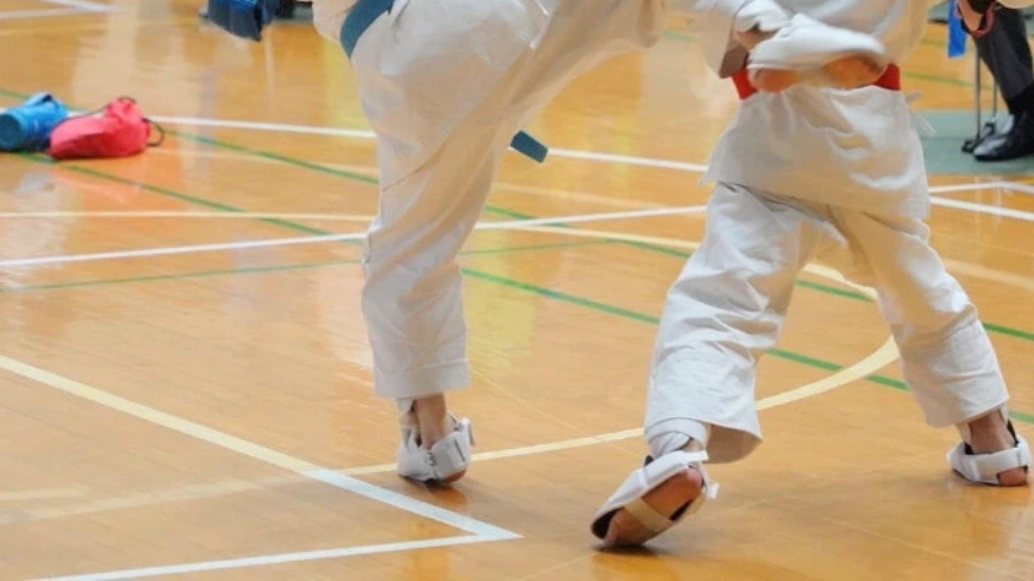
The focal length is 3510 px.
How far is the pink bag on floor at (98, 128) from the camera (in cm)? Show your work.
Opposite edges: (52, 157), (147, 117)
Actual span ≈ 30.1 cm
Apparent span = √((147 − 52)² + (157 − 117)²) = 103 px
Distance from the camera = focal length × actual span ÷ apparent span = 3510 × 30.1 ÷ 103 = 1025.7 cm
